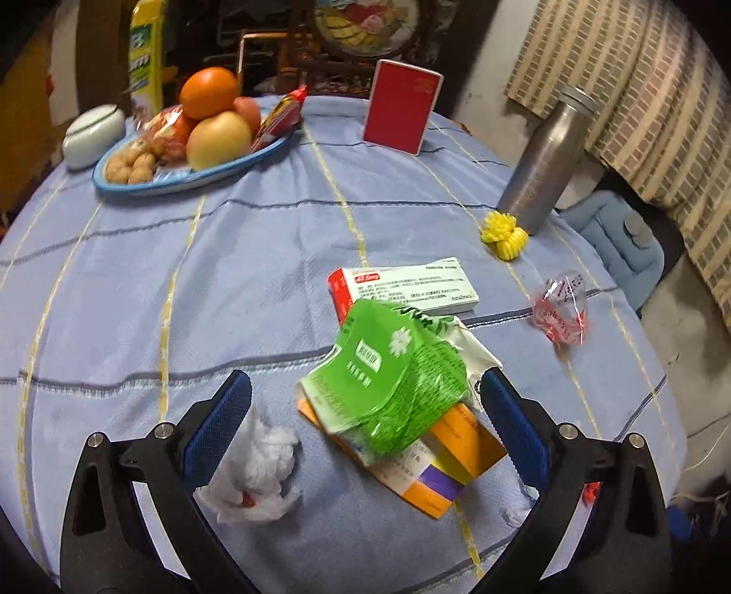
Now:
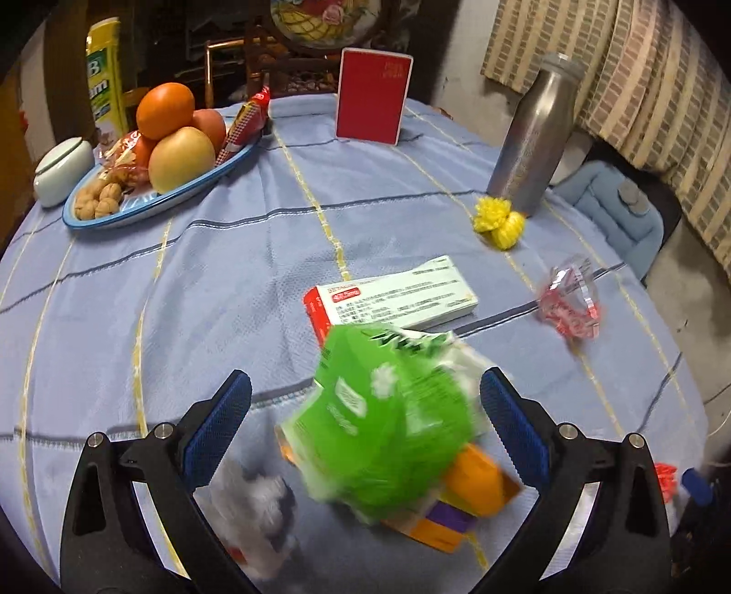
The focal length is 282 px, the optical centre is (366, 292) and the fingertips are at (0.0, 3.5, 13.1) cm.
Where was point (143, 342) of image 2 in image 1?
[174, 299]
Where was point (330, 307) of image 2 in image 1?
[352, 287]
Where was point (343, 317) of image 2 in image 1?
[364, 296]
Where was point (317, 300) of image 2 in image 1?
[341, 280]
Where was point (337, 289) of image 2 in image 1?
[360, 273]
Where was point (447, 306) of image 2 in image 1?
[453, 299]
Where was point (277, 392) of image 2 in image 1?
[298, 355]
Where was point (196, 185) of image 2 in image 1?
[232, 168]
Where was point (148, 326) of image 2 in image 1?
[180, 287]
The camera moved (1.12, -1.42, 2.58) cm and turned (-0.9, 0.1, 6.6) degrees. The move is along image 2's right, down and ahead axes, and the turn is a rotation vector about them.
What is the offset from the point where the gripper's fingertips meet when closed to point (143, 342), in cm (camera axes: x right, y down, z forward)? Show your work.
Same point in image 1: (174, 299)
Lens distortion: too large to triangulate
Depth ≈ 13.9 cm
Right of the camera ≈ -14.6 cm
Down from the camera ≈ 3.2 cm
Offset = (right, down, depth) - fingertips = (-14.6, 3.2, 13.9) - (0.0, 3.5, 13.1) = (-14.6, -0.3, 0.8) cm
If I closed now, would that point be between the fingertips? no
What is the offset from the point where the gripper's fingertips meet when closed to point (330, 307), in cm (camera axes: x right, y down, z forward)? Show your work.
Same point in image 1: (352, 287)
Lens distortion: small
With the camera's turn undone = (352, 287) rotated by (0.9, -0.1, -6.6) degrees = (351, 284)
Parallax in y = 284 - 307 = -23 px
Pixels from centre = 284 - 292 = -8 px
Depth = (focal length × move down - pixels from centre × move ahead) / parallax = (282 × (-1.42) - (-8) × 2.58) / (-23) = (-400.44 - (-20.64)) / (-23) = -379.8 / (-23) = 16.5 cm
Right of the camera = (x - centre x) × depth / focal length = (330 - 366) × 16.5 / 282 = -2.1 cm
Down from the camera = (y - centre y) × depth / focal length = (307 - 292) × 16.5 / 282 = 0.9 cm
Offset = (right, down, depth) - fingertips = (-2.1, 0.9, 16.5) - (0.0, 3.5, 13.1) = (-2.1, -2.6, 3.4) cm
If I closed now, would that point be between the fingertips? no
